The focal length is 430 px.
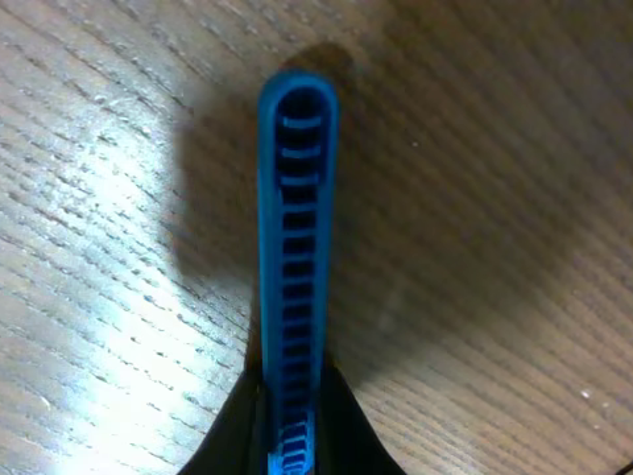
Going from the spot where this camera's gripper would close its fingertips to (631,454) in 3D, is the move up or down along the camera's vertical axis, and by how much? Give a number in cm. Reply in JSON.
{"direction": "down", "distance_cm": 2.1}

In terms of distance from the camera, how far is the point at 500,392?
10.2cm

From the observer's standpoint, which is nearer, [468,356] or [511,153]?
[511,153]

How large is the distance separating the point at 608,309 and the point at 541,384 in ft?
0.07

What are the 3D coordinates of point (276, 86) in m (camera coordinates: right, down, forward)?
(-0.006, -0.022, 0.063)

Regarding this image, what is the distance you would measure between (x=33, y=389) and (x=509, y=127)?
0.362ft

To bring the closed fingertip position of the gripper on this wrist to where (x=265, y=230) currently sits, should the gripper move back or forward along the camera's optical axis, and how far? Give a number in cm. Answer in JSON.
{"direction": "back", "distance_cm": 2.4}

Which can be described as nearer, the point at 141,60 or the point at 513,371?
the point at 141,60

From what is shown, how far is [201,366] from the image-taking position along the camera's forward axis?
9.1cm

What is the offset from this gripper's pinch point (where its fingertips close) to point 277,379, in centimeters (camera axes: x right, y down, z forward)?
(0.1, -0.6, -1.0)

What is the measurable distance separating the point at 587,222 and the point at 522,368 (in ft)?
0.12

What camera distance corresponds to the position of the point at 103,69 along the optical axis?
6.3 cm

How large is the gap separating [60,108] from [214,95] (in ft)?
0.08

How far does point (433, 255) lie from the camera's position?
0.08 m

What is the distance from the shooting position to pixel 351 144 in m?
0.07

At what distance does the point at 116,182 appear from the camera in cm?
7.1

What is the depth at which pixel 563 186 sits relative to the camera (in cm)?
7.9

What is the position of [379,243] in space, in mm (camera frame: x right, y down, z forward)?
(11, 1, 81)

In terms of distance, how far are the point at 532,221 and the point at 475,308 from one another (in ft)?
0.07

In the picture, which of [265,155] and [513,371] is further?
[513,371]

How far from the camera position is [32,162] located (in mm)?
68

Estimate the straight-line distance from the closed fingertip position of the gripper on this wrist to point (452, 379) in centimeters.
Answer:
4.0

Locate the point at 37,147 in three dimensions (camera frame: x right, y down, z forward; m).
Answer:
(-0.046, -0.015, 0.067)

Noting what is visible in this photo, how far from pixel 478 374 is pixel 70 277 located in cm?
8.9

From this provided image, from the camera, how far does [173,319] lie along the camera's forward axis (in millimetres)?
85
